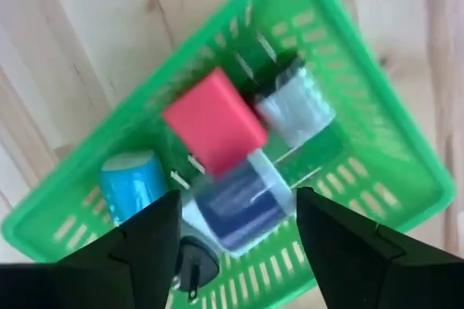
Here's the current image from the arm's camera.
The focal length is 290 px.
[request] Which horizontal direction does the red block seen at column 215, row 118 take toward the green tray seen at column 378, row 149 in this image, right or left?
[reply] right
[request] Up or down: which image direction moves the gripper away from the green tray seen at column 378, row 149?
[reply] down
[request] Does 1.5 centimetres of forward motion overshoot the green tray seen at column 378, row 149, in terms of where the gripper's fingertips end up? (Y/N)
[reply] N
